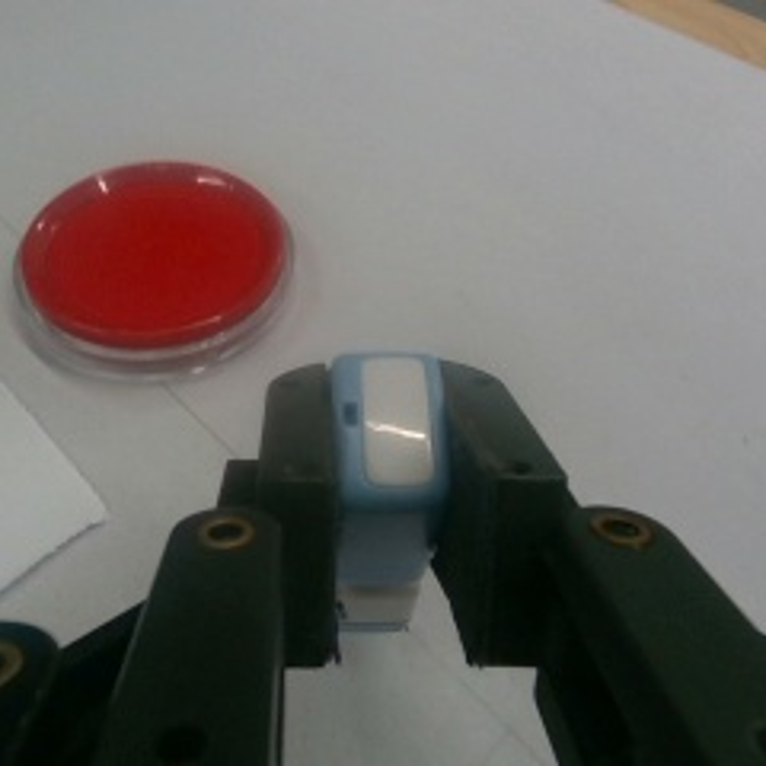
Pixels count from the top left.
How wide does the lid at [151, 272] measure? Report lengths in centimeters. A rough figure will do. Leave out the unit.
8
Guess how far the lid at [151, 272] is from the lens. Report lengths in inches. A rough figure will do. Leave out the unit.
8
